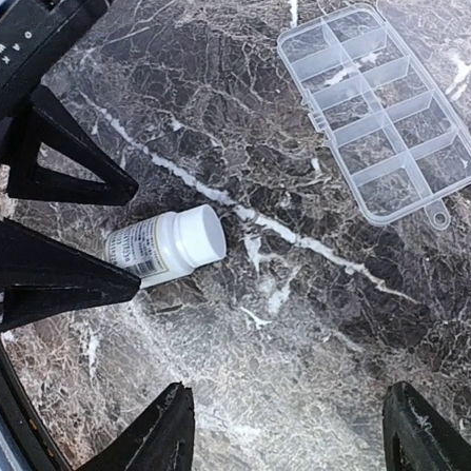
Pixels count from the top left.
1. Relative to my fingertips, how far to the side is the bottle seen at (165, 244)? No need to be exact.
left: 6 cm
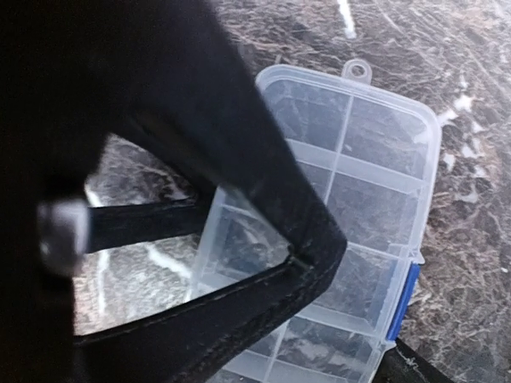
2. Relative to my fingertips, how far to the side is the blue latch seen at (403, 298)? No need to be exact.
right: 4 cm
